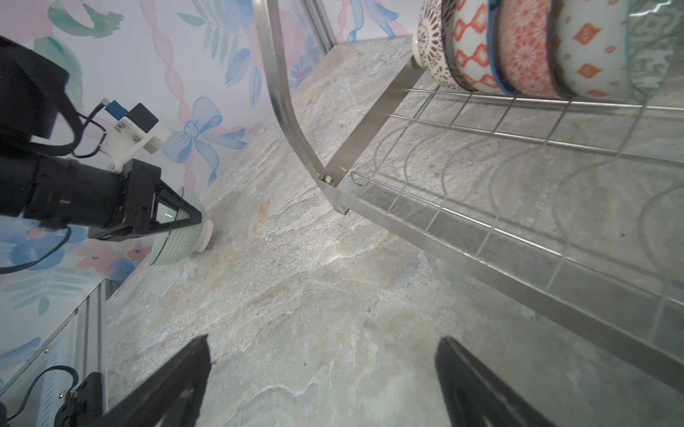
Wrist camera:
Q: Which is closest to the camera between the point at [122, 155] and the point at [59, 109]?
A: The point at [59, 109]
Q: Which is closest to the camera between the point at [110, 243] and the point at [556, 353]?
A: The point at [556, 353]
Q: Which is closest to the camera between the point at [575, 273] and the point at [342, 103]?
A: The point at [575, 273]
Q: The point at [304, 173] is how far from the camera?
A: Approx. 14.7 inches
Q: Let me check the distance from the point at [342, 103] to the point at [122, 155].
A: Approx. 12.9 inches
